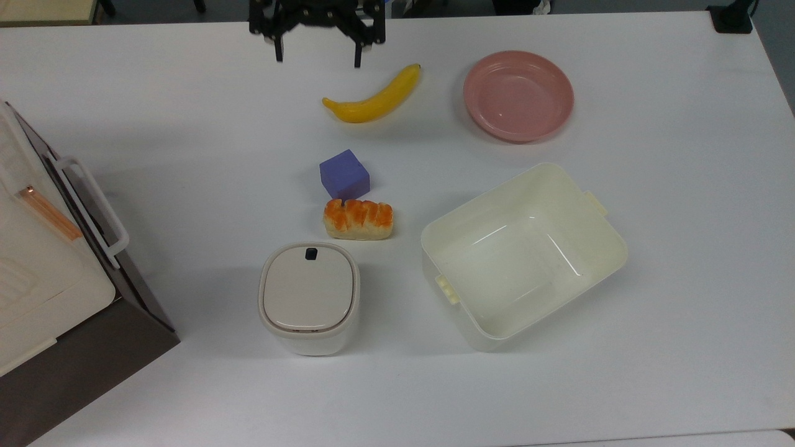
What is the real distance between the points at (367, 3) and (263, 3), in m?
0.110
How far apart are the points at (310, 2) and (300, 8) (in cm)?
3.9
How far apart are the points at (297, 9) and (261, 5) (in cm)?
3.7
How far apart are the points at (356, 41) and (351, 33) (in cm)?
1.7
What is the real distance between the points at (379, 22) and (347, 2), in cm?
4.1
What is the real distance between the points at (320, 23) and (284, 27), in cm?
3.9
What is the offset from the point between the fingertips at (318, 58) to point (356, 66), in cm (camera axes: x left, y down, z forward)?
-4.6, 1.0, -0.3
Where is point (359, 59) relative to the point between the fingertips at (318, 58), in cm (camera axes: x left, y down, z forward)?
-5.1, 0.3, -0.8
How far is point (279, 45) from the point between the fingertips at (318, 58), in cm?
5.3
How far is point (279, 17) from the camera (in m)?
0.623
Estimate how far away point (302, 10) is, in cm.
58.0
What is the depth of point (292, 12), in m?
0.593
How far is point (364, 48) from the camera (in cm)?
64.9
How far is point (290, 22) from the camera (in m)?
0.597
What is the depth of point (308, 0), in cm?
54.9
